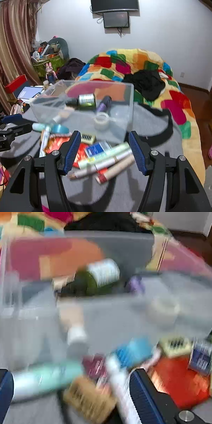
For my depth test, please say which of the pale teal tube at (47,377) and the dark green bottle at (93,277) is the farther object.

dark green bottle

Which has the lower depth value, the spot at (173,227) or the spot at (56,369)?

spot at (56,369)

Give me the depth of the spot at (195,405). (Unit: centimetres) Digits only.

18.6

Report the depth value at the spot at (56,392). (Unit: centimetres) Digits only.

17.9

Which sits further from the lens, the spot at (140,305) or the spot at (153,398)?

spot at (140,305)

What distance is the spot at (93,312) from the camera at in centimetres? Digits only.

16.8

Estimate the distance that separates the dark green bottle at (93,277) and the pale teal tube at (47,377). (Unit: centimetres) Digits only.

14.6

